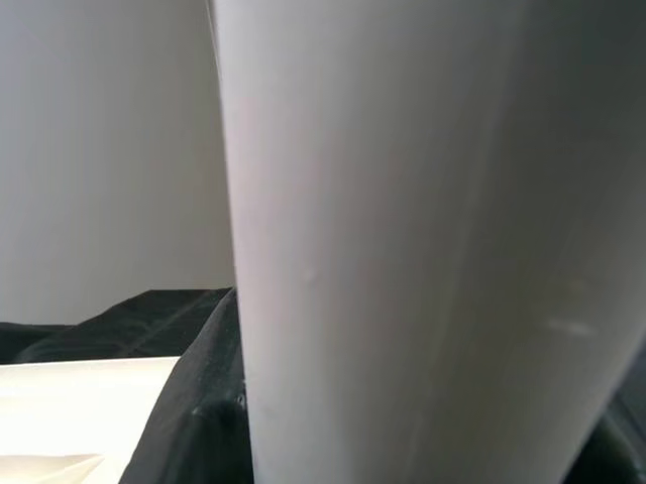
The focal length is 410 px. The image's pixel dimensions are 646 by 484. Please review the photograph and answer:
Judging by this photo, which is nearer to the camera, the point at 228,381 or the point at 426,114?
the point at 426,114

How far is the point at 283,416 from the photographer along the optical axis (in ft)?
0.20

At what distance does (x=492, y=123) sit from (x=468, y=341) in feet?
0.09

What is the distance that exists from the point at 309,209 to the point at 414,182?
1.3 centimetres

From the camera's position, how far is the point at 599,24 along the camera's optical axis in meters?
0.04

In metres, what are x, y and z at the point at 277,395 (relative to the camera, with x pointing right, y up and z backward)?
(-0.007, -0.024, -0.061)

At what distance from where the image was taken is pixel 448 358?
0.05m

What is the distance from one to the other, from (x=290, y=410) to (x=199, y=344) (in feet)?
0.06

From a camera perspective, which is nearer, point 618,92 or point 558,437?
point 618,92

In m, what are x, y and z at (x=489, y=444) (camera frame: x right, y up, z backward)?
(0.025, -0.031, -0.060)

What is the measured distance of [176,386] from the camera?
0.06 metres

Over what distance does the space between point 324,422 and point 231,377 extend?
0.02 metres

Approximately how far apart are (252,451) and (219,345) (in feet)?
0.06

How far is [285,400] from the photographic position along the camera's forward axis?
61 millimetres

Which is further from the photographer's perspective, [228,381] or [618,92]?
[228,381]

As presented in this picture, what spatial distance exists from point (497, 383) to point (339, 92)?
4.3 centimetres

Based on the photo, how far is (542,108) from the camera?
1.62 inches

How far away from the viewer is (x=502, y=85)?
0.04 m

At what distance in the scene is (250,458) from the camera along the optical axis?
0.213 feet

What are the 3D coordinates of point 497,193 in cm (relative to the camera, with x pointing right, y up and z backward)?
(1.9, 0.5, -4.4)

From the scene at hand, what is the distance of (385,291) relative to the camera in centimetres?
5.0
